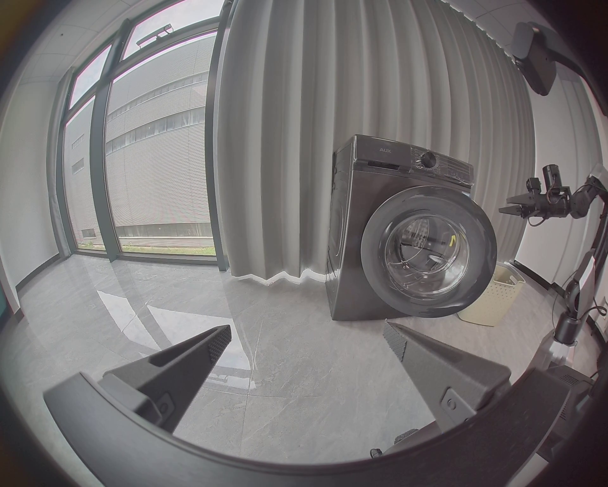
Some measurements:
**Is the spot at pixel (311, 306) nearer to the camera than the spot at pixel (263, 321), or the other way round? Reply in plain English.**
The spot at pixel (263, 321) is nearer the lens.

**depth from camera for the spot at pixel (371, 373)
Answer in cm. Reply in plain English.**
About 52.7 cm.

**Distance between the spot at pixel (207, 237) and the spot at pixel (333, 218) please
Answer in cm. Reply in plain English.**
About 105.8 cm.

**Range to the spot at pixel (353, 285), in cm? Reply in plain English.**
Its depth is about 69.5 cm.

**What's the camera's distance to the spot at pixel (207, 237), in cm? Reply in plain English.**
The camera is 128.1 cm from the spot at pixel (207, 237).

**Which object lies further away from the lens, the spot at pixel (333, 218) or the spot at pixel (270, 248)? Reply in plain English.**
The spot at pixel (270, 248), it's more distant.

